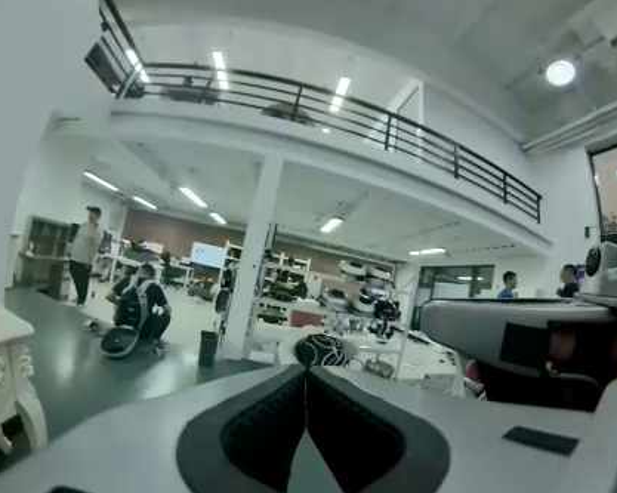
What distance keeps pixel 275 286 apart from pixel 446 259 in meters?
4.387

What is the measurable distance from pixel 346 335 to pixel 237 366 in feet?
4.507

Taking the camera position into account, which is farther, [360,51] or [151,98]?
[360,51]

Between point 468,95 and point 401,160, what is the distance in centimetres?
242.4

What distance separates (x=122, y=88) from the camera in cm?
210.6

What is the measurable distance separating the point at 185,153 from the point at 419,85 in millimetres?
4075

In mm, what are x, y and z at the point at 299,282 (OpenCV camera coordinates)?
(-119, 479, 2980)

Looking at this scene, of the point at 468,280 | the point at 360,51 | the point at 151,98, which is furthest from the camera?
the point at 468,280

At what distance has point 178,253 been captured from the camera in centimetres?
502.2

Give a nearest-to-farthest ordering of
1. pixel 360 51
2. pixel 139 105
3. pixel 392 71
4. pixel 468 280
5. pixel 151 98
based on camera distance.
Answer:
pixel 139 105
pixel 151 98
pixel 360 51
pixel 392 71
pixel 468 280

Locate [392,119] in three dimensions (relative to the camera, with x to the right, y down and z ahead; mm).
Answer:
(1334, -2026, 3194)

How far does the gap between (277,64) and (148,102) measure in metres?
2.702

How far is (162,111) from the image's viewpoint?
2.150 meters

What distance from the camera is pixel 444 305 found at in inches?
4.62

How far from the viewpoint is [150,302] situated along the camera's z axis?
212.3 cm

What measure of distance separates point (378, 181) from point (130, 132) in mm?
3115

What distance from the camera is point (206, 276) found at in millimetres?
5249

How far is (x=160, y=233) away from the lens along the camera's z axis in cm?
496.0

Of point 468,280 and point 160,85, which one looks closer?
point 160,85

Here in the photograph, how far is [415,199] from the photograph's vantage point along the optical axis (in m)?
2.803

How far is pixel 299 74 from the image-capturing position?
3826mm

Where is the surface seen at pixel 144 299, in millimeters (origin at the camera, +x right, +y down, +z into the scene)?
(-1750, 556, 2026)

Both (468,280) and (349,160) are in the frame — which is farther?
(468,280)
